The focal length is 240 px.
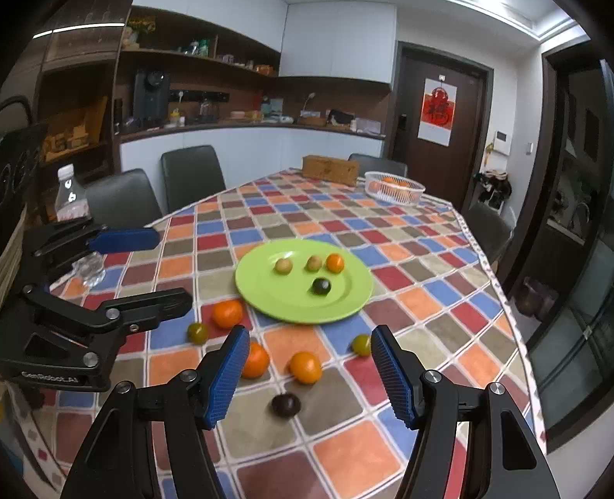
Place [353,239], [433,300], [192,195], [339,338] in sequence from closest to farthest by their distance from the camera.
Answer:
1. [339,338]
2. [433,300]
3. [353,239]
4. [192,195]

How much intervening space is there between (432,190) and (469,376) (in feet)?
7.744

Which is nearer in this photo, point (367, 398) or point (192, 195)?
point (367, 398)

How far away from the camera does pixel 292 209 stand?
68.2 cm

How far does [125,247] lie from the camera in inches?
5.65

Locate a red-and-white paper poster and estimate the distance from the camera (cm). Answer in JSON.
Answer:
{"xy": [437, 111], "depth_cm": 182.0}

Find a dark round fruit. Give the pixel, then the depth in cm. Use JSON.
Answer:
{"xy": [286, 405], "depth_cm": 18.7}

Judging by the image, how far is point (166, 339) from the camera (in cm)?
25.2

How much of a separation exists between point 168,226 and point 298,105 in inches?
83.14

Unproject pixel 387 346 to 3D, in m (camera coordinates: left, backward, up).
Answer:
(-0.037, -0.098, -0.044)

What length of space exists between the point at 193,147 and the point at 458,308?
4.321 ft

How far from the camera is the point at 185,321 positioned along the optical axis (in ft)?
0.934

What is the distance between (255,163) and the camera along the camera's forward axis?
5.705 feet

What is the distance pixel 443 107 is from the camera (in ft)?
5.808

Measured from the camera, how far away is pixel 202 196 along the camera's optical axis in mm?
1149

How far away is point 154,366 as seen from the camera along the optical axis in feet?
0.703

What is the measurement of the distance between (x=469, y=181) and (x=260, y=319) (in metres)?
2.401

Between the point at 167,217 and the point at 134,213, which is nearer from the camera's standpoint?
the point at 167,217

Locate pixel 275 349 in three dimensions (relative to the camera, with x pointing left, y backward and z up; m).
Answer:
(0.038, -0.267, -0.119)
